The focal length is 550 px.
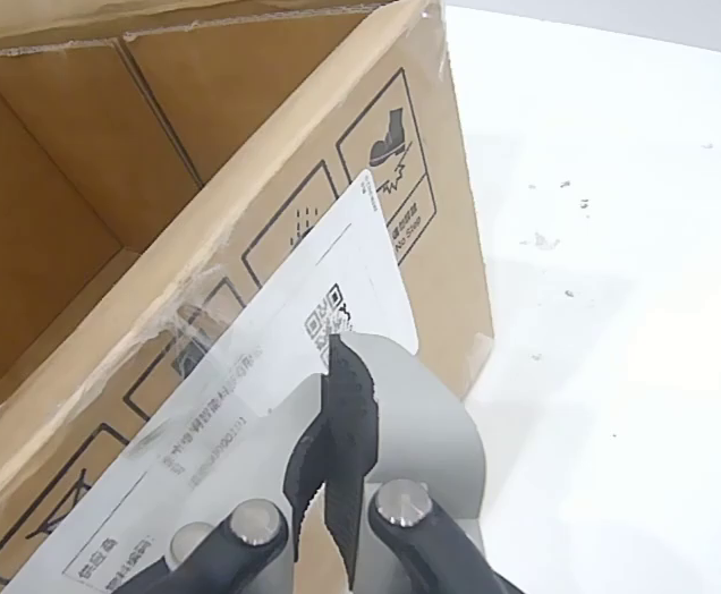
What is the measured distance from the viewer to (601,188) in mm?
318

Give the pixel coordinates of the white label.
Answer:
[220, 438]

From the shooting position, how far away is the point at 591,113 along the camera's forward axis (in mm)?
365

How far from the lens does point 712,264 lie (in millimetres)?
263

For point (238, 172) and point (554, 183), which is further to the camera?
point (554, 183)

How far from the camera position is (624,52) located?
1.304ft

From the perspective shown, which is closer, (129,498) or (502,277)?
(129,498)

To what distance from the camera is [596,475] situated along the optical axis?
212mm

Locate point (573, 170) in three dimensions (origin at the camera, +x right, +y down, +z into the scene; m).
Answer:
(0.121, -0.072, 0.335)

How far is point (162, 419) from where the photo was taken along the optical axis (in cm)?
11.2

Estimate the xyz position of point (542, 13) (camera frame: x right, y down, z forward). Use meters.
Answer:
(0.533, -0.846, 1.775)

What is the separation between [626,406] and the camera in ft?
0.75

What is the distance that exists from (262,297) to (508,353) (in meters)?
0.17

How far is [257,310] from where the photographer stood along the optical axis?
4.91 inches

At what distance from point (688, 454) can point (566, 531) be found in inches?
2.27

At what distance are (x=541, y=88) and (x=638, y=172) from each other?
4.44 inches

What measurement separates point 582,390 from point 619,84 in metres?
0.23
